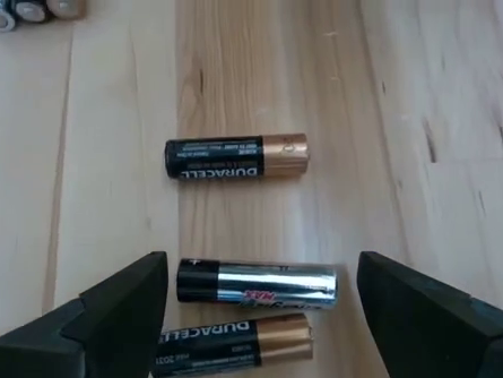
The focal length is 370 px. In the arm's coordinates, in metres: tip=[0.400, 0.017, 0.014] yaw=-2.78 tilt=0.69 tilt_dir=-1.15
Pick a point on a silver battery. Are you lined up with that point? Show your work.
Silver battery: pixel (256, 282)
Going straight down, the gripper lands at: (262, 272)
Gap right in the image ≈ -0.001 m
Gap up in the image ≈ -0.004 m
Image right, in the arm's axes = (cos(yaw), sin(yaw)) = (cos(-2.78), sin(-2.78)) = (-0.935, -0.354)
Image up, in the arm's axes = (-sin(yaw), cos(yaw)) = (0.354, -0.935)
Move = gap right × image right + gap up × image up = -0.001 × (-0.935, -0.354) + (-0.004) × (0.354, -0.935) = (0.000, 0.004) m
Goal = tip + move = (0.400, 0.017) + (0.000, 0.004) = (0.400, 0.021) m
Length of the move = √(0.000² + 0.004²) = 0.004 m
Lined up (within 0.02 m)? 0.004 < 0.02, so yes
